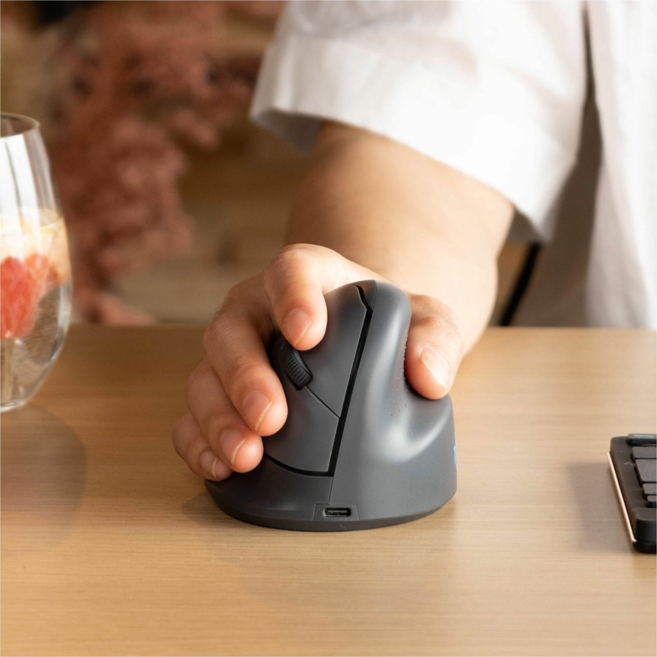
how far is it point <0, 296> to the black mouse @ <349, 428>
13.7 cm
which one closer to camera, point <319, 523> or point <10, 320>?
point <319, 523>
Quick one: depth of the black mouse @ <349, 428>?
37.5 cm
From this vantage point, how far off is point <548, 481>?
41.3 cm
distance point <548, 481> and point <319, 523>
8.1 cm
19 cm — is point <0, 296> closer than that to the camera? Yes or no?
no
